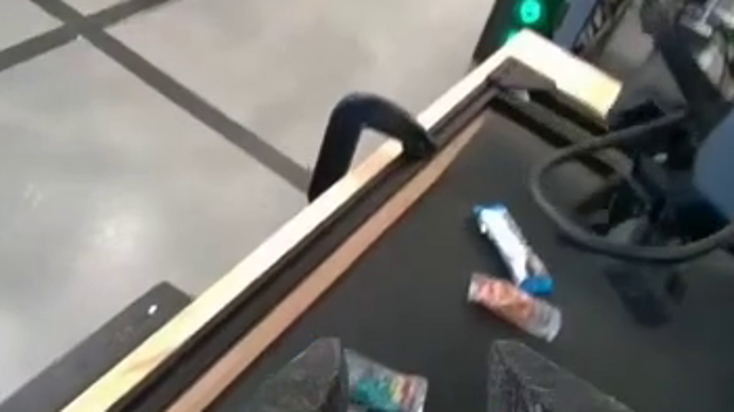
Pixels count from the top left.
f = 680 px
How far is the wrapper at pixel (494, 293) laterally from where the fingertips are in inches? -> 3.7 inches right
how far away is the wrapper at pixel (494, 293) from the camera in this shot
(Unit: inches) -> 21.1 inches
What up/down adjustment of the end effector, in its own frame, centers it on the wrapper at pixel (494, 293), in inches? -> 6.1 inches down
